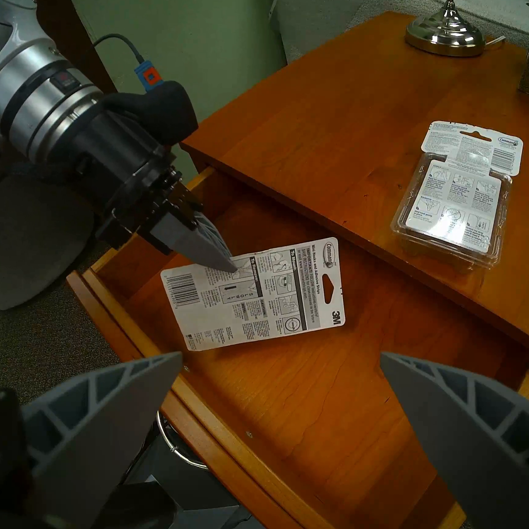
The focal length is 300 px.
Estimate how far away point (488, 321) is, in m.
0.237
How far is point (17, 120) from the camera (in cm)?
16.4
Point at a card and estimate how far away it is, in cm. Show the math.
Pixel: (255, 298)
Opposite edges: (173, 313), (341, 280)
Apparent span = √((341 − 173)² + (313 − 280)²) = 171 px
Physical span ≈ 17.1 cm
Distance from the camera = focal length × physical span / apparent span = 300 × 17.1 / 171 = 30.0 cm
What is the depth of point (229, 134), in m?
0.397
